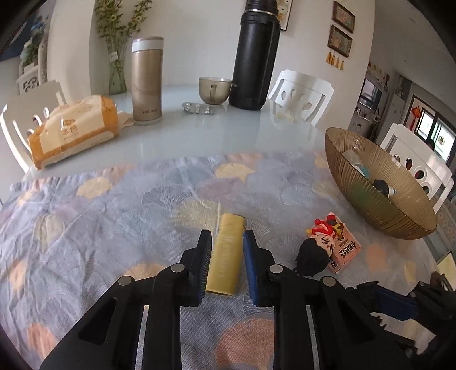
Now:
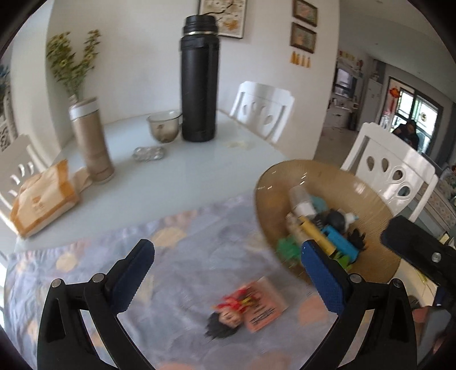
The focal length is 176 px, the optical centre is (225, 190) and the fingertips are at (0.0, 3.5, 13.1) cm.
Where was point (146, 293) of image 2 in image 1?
[213, 221]
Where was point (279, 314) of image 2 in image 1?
[357, 251]
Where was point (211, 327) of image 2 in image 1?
[303, 257]
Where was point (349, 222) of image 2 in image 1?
[390, 194]
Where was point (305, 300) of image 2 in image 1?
[369, 246]
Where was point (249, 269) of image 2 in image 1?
[320, 210]
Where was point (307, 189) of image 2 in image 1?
[357, 155]
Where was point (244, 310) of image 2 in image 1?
[335, 238]
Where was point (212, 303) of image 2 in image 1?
[293, 237]
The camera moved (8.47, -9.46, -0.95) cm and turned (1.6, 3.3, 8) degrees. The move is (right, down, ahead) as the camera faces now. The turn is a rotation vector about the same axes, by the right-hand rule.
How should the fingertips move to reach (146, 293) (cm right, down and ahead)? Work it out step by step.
Match in image 1: (213, 221)
Lens distortion: too large to triangulate
Depth ≈ 18.3 cm
Right of the camera ≈ -10.3 cm
Down from the camera ≈ 13.4 cm
From the fingertips = (right, down, depth) − fingertips = (-10.3, 13.4, 18.3) − (0.0, 3.5, 13.1) = (-10.3, 9.9, 5.2) cm
Between the fingers? no
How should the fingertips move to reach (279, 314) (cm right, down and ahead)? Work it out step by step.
Match in image 1: (357, 251)
Lens distortion: too large to triangulate
Depth ≈ 15.9 cm
Right of the camera ≈ 6.2 cm
Down from the camera ≈ 14.3 cm
From the fingertips = (right, down, depth) − fingertips = (6.2, 14.3, 15.9) − (0.0, 3.5, 13.1) = (6.2, 10.8, 2.8) cm
Between the fingers? no
